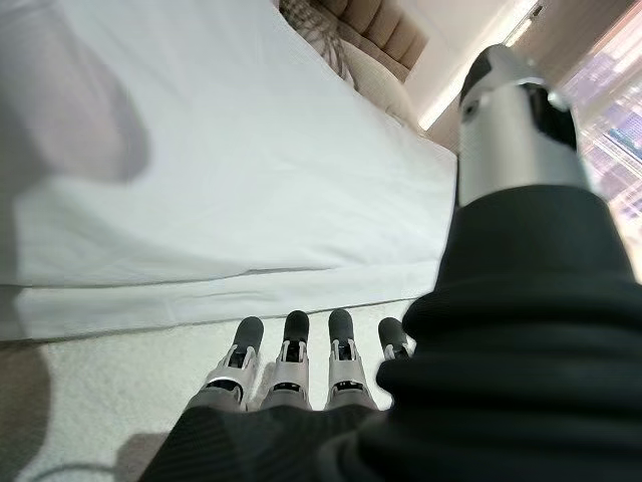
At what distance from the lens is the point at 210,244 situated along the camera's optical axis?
26.1cm

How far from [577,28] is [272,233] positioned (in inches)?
114.32

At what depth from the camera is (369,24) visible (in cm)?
154.0

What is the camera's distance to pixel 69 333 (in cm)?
19.7

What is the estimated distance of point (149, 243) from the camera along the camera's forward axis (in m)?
0.241

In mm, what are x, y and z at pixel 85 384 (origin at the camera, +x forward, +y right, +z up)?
(192, -143, -86)

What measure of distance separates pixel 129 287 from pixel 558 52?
3.018 metres

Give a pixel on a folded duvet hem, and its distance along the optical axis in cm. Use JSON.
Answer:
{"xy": [221, 291], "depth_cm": 24.4}

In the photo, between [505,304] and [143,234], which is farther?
[143,234]

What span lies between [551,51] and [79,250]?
3017 millimetres

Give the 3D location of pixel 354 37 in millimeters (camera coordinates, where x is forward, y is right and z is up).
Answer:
(1545, 194, 1042)

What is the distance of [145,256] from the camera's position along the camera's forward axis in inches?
9.19

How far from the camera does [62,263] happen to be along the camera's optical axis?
21.6 centimetres

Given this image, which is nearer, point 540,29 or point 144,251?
point 144,251

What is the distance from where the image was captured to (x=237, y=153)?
358 mm

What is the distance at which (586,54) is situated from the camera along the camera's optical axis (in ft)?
6.933

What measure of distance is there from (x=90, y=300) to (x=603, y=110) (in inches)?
120.02

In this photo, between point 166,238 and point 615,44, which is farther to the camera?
point 615,44
